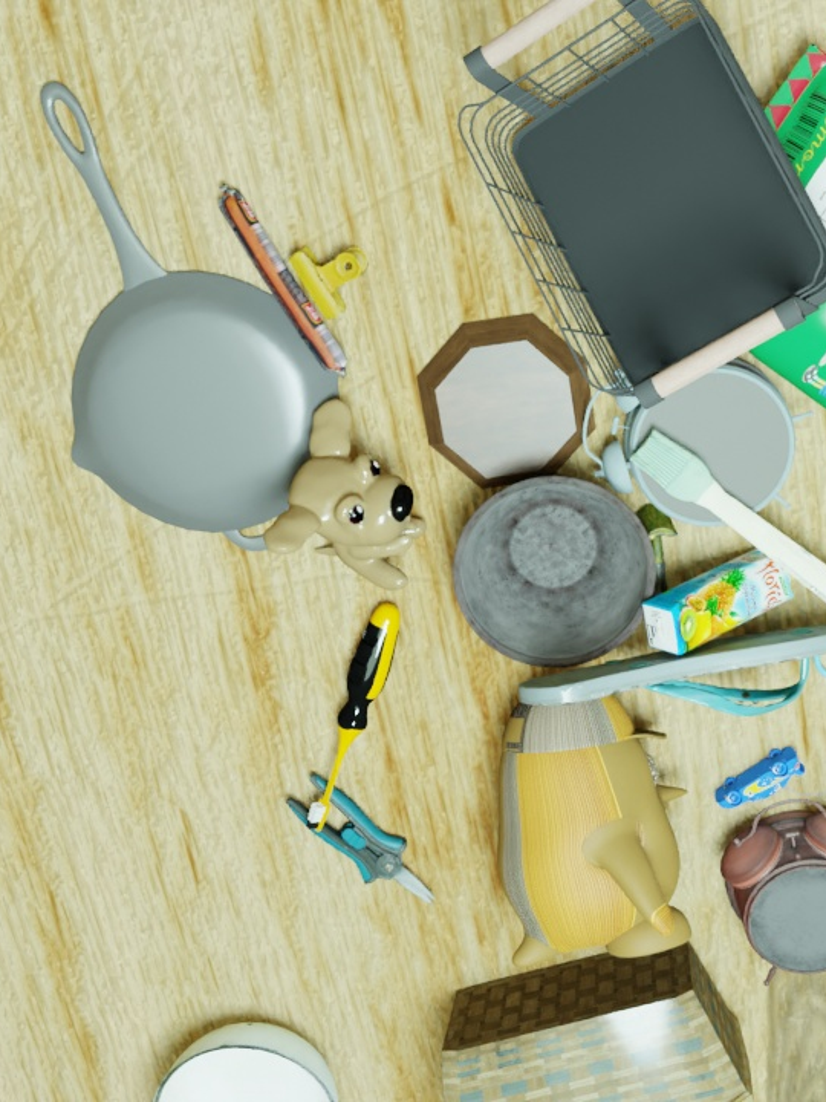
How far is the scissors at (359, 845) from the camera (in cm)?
113.7
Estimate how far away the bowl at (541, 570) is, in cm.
103.4
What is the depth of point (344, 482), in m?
0.956
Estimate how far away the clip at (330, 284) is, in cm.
98.1
